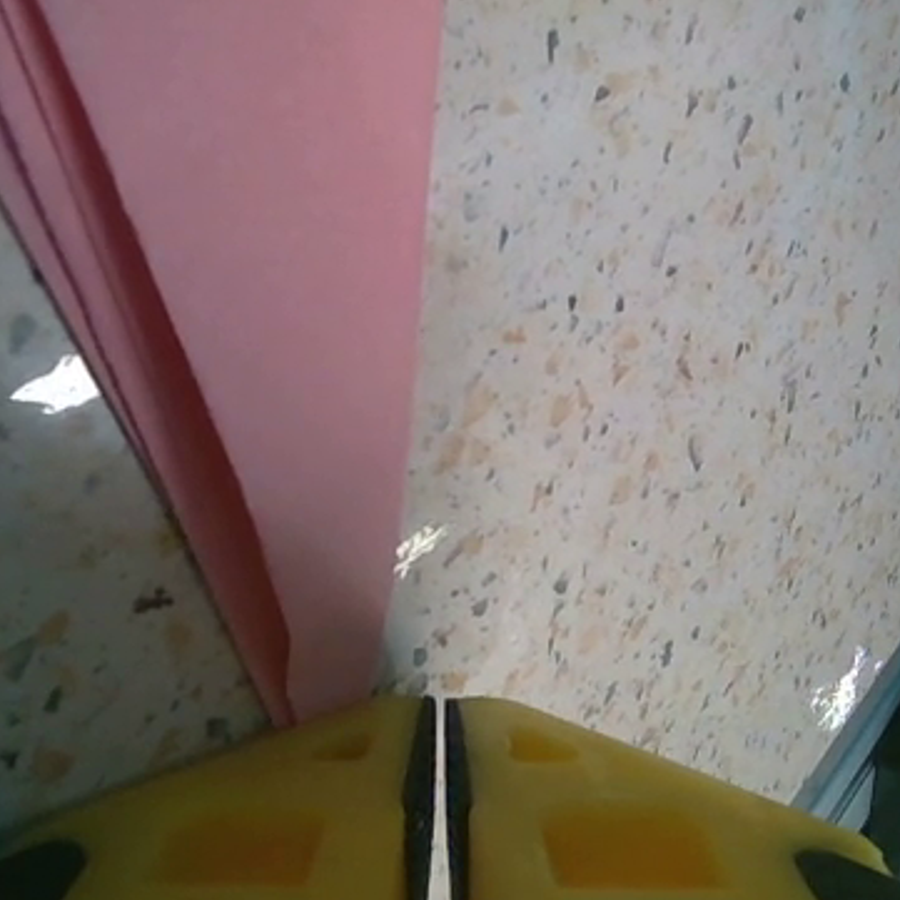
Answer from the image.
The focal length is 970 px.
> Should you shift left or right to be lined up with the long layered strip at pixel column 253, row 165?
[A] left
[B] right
A
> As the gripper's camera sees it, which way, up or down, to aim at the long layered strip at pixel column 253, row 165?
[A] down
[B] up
B
